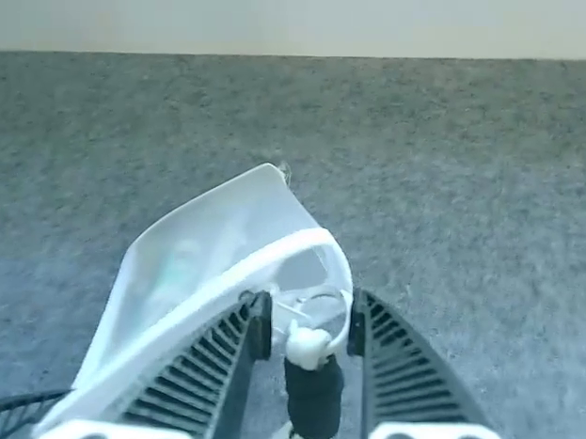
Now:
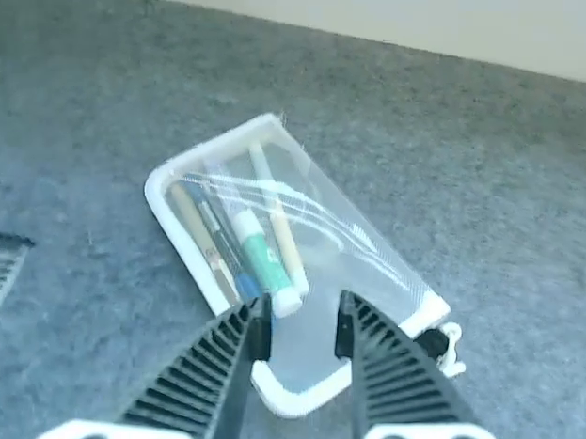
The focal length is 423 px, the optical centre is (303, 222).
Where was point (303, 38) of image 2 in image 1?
[347, 69]
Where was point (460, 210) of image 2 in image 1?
[564, 248]
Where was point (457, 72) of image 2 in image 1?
[532, 78]
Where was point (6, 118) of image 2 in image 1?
[56, 206]
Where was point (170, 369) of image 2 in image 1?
on the gripper
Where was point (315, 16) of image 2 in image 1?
[357, 44]
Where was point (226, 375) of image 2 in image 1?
on the gripper
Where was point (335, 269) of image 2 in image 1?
hidden
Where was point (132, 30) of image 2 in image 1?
[170, 93]
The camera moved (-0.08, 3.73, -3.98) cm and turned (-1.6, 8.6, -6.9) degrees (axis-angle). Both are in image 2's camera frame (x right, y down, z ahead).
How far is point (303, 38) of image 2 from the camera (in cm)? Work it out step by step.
Same point in image 1: (347, 69)
Lens distortion: small
With the camera's turn undone = (347, 69) rotated by (1.6, -8.6, 6.9) degrees = (302, 59)
Shift in y = 59 - 38 = 21 px
Pixels from centre = 59 - 222 = -163 px
Depth = (focal length · move down - pixels from centre · move ahead) / shift = (423 · 3.73 - (-163) · (-3.98)) / 21 = (1577.79 - 648.74) / 21 = 929.05 / 21 = 44.2 cm
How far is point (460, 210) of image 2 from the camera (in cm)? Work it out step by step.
Same point in image 1: (564, 248)
Lens distortion: small
With the camera's turn undone = (564, 248) rotated by (1.6, -8.6, 6.9) degrees = (479, 260)
Shift in y = 260 - 210 = 50 px
Pixels from centre = 260 - 222 = 38 px
Depth = (focal length · move down - pixels from centre · move ahead) / shift = (423 · 3.73 - 38 · (-3.98)) / 50 = (1577.79 - (-151.24)) / 50 = 1729.03 / 50 = 34.6 cm
